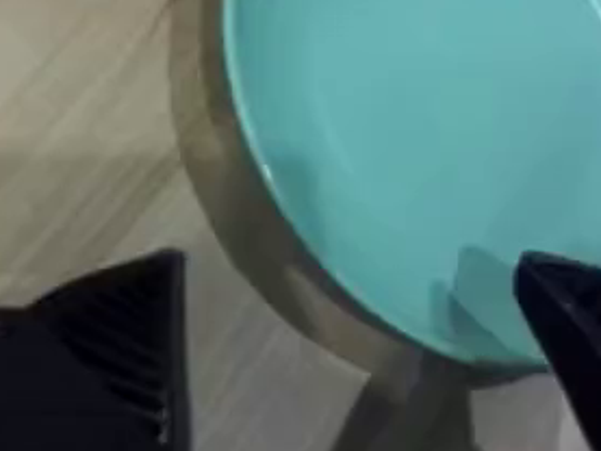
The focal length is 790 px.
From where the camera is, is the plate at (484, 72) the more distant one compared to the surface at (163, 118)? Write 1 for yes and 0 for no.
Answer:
1
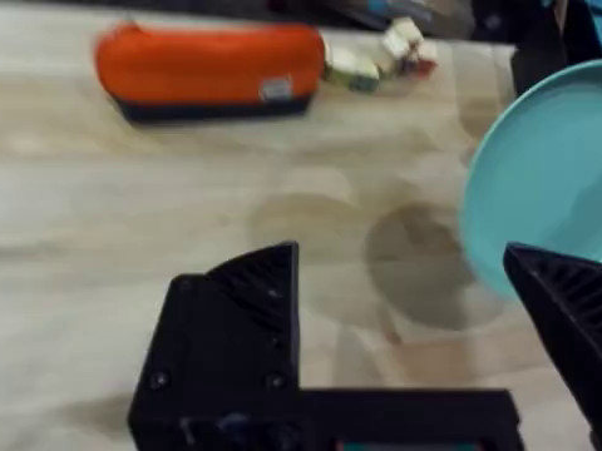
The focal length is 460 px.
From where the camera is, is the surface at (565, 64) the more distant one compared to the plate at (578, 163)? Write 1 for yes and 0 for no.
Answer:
1
